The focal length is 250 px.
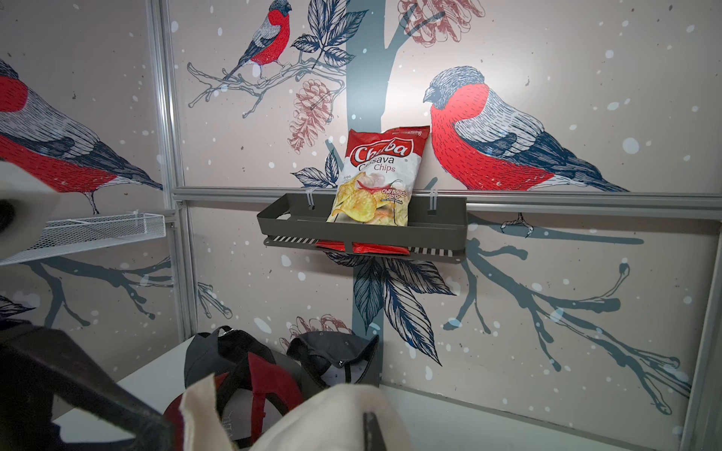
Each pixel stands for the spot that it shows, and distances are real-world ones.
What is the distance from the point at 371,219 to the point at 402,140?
180 millimetres

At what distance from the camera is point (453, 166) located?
547mm

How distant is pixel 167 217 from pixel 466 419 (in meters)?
0.893

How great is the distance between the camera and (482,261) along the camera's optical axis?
559 millimetres

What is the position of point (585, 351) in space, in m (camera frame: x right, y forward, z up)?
(0.455, 0.515, -0.245)

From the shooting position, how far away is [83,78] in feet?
1.870

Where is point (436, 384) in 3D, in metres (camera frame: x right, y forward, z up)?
(0.177, 0.605, -0.361)

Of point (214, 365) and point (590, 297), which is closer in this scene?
point (214, 365)

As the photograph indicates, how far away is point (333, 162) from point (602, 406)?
746 mm

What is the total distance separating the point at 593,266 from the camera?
0.494 m

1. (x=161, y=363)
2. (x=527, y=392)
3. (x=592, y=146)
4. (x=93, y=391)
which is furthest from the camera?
(x=161, y=363)

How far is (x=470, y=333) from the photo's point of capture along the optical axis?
0.583 m

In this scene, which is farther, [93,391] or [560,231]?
[560,231]

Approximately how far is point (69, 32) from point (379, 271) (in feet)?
2.776

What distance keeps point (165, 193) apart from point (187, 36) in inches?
16.12

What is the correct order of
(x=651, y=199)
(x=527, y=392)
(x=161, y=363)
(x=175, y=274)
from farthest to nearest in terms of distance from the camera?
(x=175, y=274) > (x=161, y=363) > (x=527, y=392) > (x=651, y=199)

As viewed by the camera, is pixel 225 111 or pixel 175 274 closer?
pixel 225 111

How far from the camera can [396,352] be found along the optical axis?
2.096 ft

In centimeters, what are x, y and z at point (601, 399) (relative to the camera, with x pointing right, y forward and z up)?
(48.0, 50.9, -33.2)

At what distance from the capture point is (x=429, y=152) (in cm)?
55.8

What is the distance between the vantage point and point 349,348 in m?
0.616

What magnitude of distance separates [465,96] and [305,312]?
634 mm

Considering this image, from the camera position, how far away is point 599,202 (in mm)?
421
